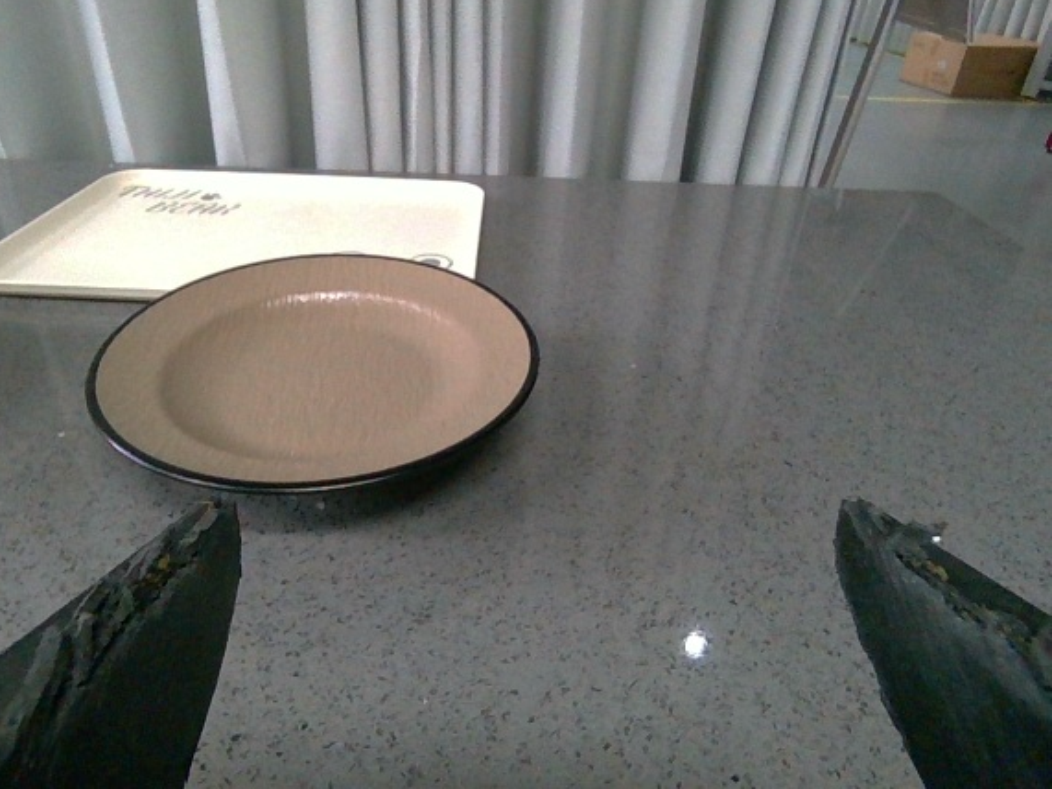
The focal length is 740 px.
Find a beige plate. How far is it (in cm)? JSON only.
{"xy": [325, 373], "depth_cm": 39.8}
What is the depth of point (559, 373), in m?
0.44
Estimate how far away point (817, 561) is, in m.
0.32
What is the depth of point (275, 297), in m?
0.44
